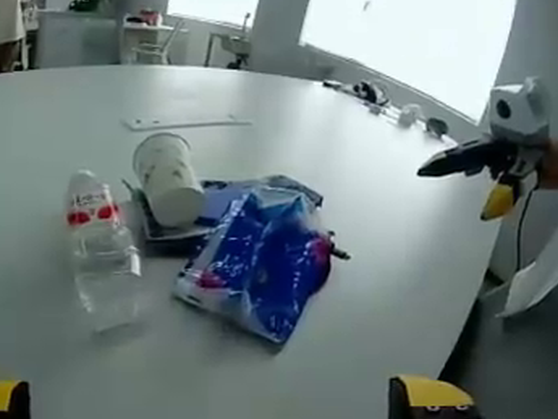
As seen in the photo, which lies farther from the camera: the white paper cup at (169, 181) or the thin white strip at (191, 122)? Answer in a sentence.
The thin white strip, it's more distant.
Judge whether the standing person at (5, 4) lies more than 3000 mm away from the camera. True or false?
false
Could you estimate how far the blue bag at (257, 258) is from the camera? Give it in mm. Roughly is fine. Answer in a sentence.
That's 293 mm.
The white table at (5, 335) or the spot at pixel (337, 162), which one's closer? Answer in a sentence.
The white table at (5, 335) is nearer.
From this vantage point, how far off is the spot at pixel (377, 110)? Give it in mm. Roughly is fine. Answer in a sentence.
That's 1559 mm.
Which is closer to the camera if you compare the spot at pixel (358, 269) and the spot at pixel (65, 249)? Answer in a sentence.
The spot at pixel (65, 249) is the nearer one.
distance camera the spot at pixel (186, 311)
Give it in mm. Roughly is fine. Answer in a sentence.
Its depth is about 262 mm.
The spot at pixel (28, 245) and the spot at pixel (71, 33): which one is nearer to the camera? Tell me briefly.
The spot at pixel (28, 245), I think.
